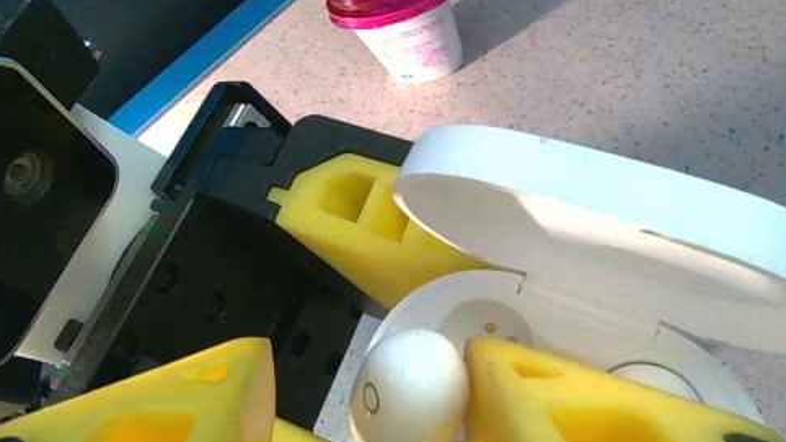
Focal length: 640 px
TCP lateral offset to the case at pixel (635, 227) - 0.028 metres to the right
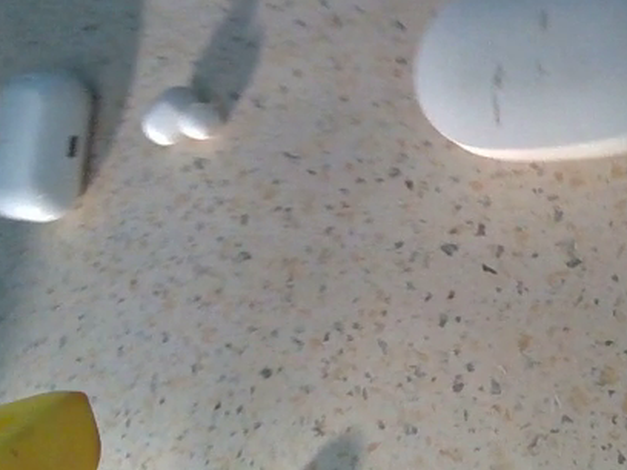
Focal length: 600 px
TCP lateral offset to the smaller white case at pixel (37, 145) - 0.131 metres to the left
